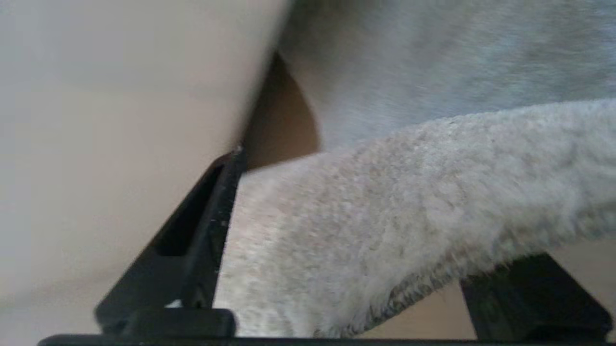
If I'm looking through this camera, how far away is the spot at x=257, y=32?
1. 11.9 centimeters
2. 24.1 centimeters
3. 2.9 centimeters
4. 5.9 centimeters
2.
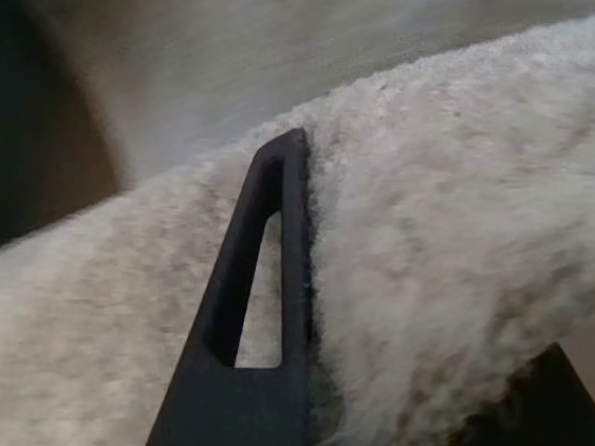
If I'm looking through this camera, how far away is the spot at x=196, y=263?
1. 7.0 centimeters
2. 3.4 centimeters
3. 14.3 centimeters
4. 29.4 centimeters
3.
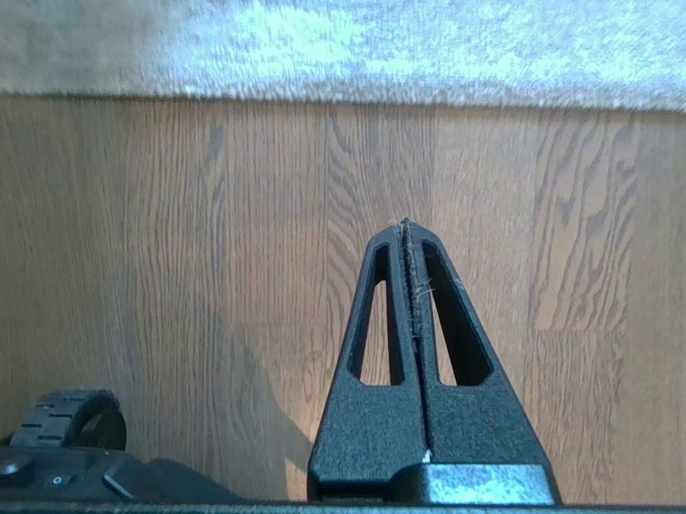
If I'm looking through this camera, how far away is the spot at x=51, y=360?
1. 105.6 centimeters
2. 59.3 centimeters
2.
